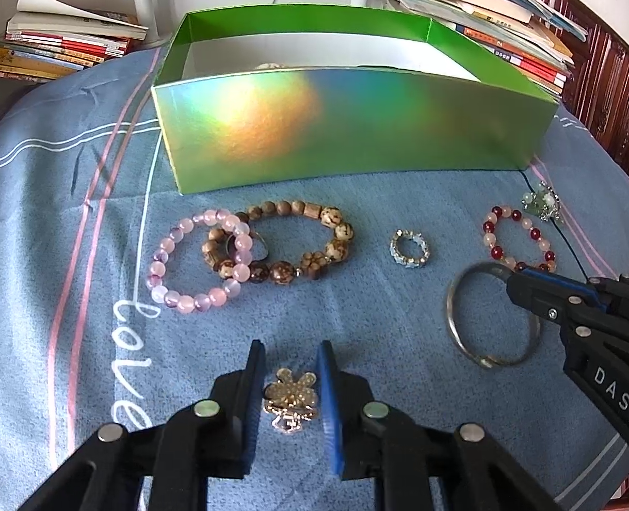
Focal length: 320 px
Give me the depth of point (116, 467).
1.9in
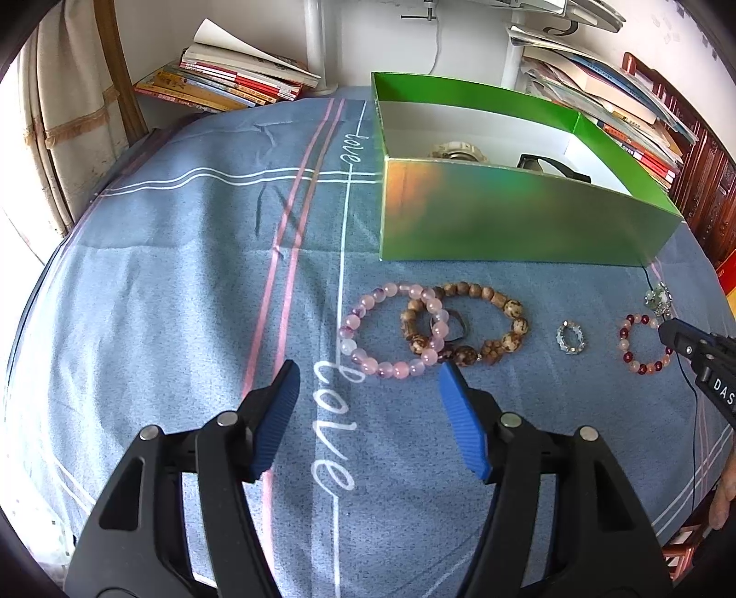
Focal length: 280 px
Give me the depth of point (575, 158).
10.6in
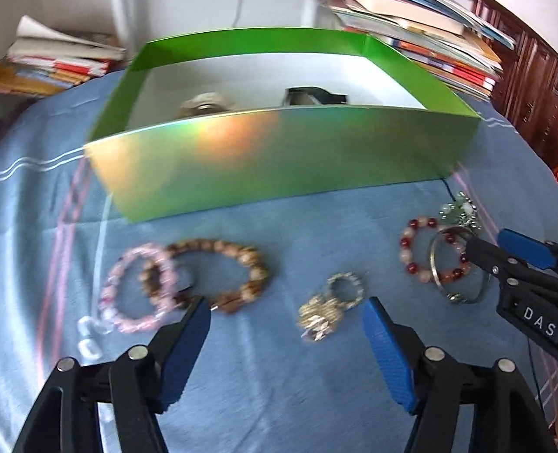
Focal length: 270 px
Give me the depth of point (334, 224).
7.0in
